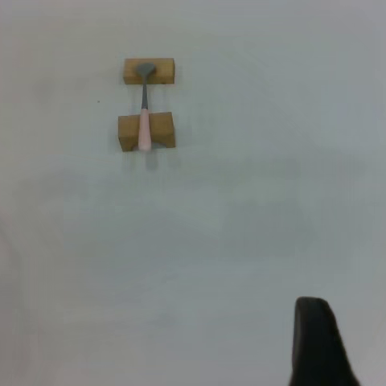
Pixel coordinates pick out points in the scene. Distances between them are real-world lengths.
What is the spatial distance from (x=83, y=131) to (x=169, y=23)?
0.20 m

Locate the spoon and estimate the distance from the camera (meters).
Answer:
[144,121], 0.534 meters

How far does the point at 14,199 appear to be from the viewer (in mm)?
538

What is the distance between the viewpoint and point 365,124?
22.52 inches

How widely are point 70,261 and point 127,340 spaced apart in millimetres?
101

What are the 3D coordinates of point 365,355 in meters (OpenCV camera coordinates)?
(0.159, 0.150, 0.446)

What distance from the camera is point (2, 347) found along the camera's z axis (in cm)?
46.3

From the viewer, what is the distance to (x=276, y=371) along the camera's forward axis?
17.43 inches

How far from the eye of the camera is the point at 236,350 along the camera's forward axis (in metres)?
0.45

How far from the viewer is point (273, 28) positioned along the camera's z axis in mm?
652

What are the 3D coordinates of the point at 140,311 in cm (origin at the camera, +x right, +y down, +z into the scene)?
(-5.0, 11.4, 47.4)

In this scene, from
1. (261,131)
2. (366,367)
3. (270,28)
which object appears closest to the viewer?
(366,367)

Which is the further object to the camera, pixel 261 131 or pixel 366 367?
pixel 261 131

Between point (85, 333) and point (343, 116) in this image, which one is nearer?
point (85, 333)

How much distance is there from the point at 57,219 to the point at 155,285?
0.13 metres

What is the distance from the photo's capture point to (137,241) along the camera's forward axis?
509 mm

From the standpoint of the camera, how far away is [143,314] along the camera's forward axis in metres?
0.47

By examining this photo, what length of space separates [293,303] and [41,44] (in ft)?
1.49
